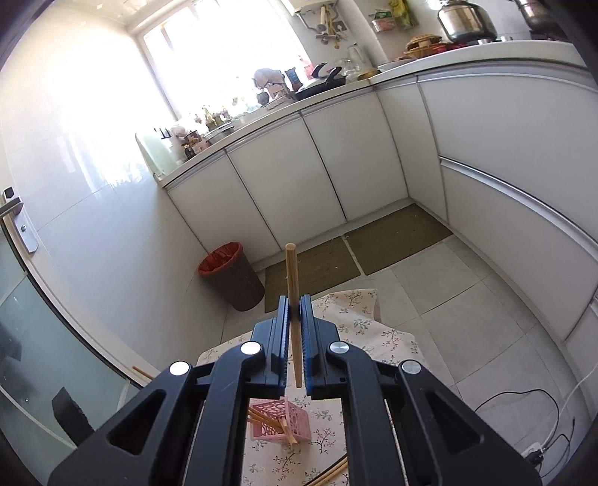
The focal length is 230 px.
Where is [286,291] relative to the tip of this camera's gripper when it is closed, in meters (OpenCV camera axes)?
(-0.045, 0.191, 1.020)

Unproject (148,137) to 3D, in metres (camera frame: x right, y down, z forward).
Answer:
(-0.846, -0.629, 1.016)

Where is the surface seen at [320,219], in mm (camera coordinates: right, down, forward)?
(139, -149, 1253)

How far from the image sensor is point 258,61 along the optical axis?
4.192 ft

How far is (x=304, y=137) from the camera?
3.334 ft

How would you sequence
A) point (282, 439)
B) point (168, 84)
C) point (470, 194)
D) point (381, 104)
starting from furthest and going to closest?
point (168, 84) > point (381, 104) > point (470, 194) > point (282, 439)

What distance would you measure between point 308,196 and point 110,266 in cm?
96.4

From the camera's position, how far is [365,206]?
122.7 centimetres

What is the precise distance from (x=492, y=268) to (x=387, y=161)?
749mm

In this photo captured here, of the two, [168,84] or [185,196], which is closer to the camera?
[185,196]

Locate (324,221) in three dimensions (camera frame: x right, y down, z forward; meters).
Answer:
(0.162, -0.137, 1.262)

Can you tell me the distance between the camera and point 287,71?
124.5cm

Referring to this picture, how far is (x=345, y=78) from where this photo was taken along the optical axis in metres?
1.019

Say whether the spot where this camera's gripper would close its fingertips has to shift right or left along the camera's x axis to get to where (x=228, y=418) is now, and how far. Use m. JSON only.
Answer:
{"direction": "left", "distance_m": 0.019}

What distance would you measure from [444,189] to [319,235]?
73.0 centimetres

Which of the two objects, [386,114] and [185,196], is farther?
[185,196]

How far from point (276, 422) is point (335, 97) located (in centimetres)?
120.8

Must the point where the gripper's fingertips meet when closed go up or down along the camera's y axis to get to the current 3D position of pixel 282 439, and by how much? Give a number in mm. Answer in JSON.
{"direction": "down", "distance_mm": 298}

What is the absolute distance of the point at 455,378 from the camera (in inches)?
18.47

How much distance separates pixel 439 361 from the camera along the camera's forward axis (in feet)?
1.781

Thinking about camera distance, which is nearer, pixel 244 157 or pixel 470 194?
pixel 470 194

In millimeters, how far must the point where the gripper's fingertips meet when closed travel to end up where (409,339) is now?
434

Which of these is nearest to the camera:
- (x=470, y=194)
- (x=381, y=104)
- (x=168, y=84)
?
(x=470, y=194)

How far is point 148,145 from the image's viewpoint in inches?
39.33

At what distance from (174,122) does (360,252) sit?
1.645m

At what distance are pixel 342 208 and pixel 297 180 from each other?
0.297m

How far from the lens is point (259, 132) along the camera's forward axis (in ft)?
3.238
